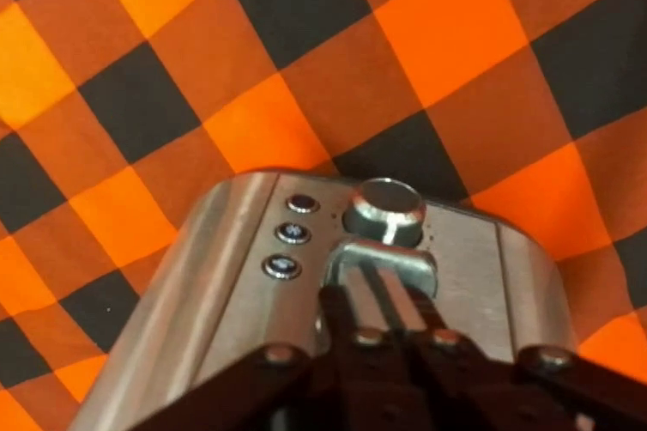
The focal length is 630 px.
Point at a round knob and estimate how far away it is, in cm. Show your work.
Position in the image: (384, 215)
Edges: (350, 200), (422, 221)
Size in the image = √((422 - 350)² + (221 - 200)²) = 75 px
Physical size ≈ 2.3 cm
Depth = focal length × physical size / size in the image = 630 × 2.3 / 75 = 19.3 cm
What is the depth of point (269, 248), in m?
0.199
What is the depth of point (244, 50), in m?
0.241
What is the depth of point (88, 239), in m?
0.305
